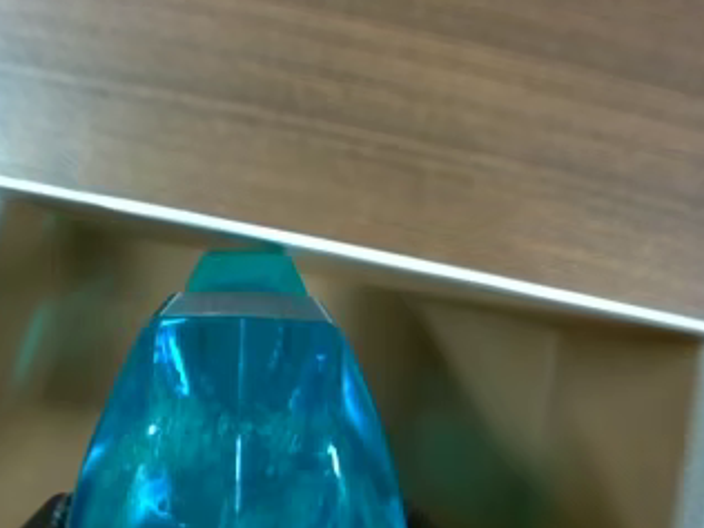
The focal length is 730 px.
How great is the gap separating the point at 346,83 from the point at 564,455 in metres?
0.165

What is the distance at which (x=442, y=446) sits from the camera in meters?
0.279

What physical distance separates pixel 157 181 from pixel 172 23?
64 mm

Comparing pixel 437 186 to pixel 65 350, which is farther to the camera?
pixel 437 186

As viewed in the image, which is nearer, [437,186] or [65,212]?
[65,212]

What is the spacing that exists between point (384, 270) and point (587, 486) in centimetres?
11.1

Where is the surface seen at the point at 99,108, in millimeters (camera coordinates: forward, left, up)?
(273, 99, 61)

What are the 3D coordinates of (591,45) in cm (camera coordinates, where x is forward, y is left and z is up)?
(29.9, -9.3, 8.6)

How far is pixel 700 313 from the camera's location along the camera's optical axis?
0.297 m

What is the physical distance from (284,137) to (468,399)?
12.3 cm

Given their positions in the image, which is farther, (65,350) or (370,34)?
(370,34)

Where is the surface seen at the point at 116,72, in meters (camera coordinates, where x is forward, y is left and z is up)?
(0.275, 0.093, 0.076)

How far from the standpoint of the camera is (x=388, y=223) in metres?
0.284

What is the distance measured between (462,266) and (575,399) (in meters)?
0.066

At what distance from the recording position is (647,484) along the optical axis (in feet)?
0.948

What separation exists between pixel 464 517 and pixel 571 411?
0.057 m

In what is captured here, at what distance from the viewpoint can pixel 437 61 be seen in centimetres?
29.1

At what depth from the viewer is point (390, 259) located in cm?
27.7

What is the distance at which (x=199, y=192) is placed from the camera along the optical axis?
0.905 ft

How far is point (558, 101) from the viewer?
0.971ft

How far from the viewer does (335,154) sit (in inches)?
11.16
